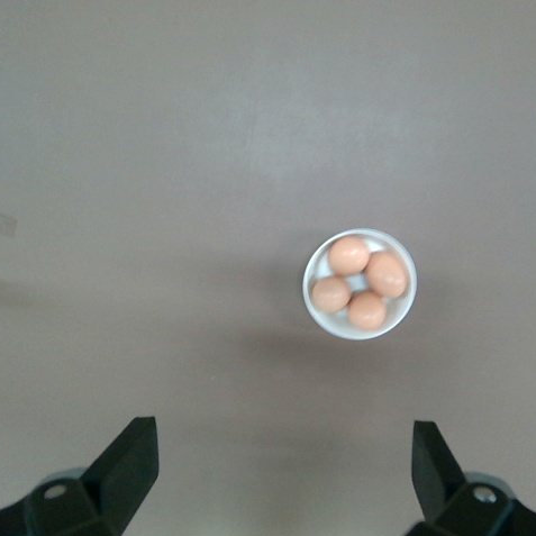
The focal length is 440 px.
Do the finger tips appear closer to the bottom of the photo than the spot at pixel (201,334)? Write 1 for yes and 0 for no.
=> 1.
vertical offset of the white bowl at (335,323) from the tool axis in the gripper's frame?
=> The gripper should go 3.4 cm down.
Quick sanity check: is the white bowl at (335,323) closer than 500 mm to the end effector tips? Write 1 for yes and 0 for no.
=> 1
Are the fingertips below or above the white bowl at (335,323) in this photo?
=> The fingertips appear below the white bowl at (335,323) in the photo.
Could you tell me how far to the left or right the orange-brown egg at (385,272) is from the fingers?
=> Close to 8.7 cm to the right.
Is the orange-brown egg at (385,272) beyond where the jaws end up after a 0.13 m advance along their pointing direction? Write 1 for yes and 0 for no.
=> 1
